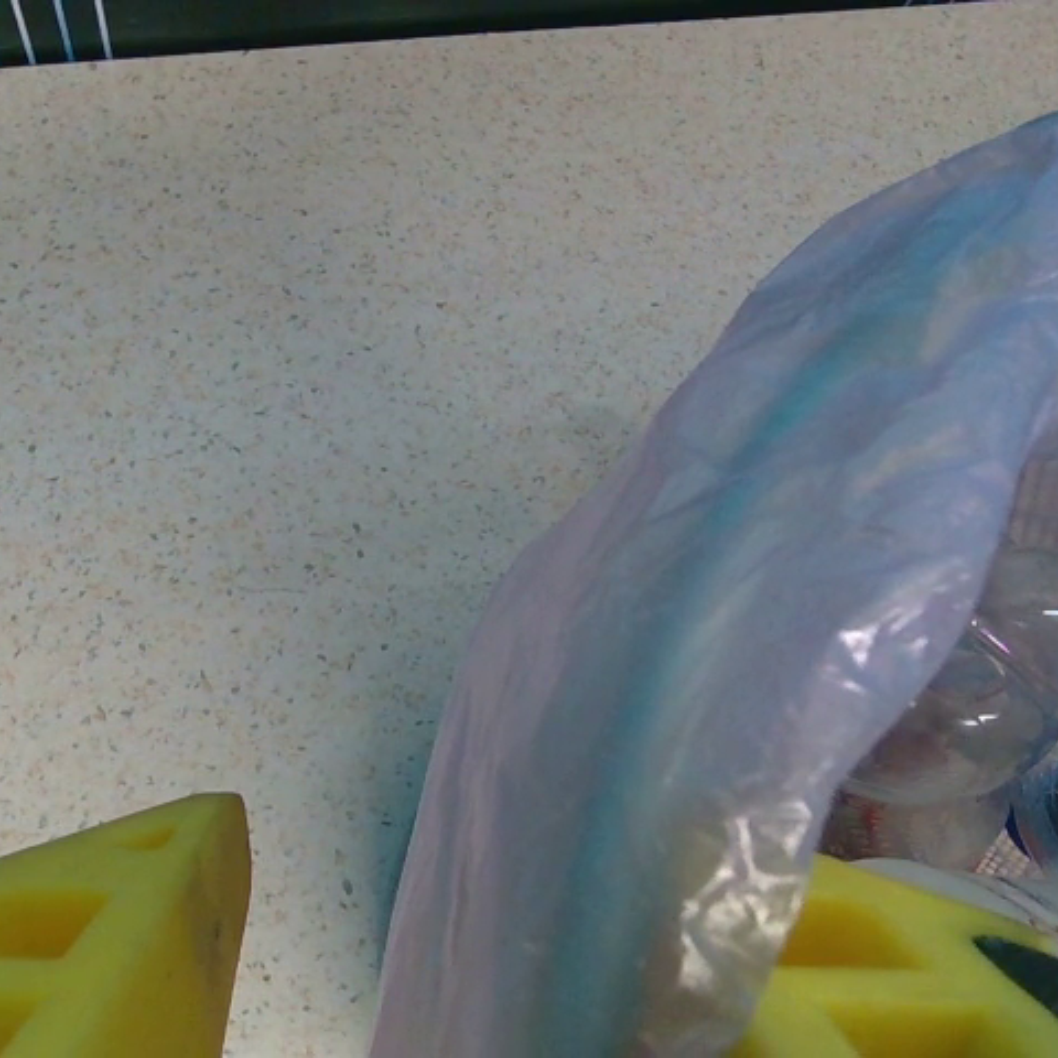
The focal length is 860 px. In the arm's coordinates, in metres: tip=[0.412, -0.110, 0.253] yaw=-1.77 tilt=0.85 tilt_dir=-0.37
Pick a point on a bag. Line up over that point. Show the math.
Bag: at (739, 662)
Where the gripper would land: (302, 848)
Gap right in the image ≈ 0.016 m
Gap up in the image ≈ 0.011 m
Image right, in the arm's axes = (cos(yaw), sin(yaw)) = (cos(-1.77), sin(-1.77)) = (-0.198, -0.980)
Image up, in the arm's axes = (-sin(yaw), cos(yaw)) = (0.980, -0.198)
Move = gap right × image right + gap up × image up = 0.016 × (-0.198, -0.980) + 0.011 × (0.980, -0.198) = (0.008, -0.018) m
Goal = tip + move = (0.412, -0.110) + (0.008, -0.018) = (0.420, -0.128) m
Length of the move = √(0.008² + (-0.018)²) = 0.01970 m
Lined up before moving (within 0.02 m)? 0.01970 < 0.02, so yes
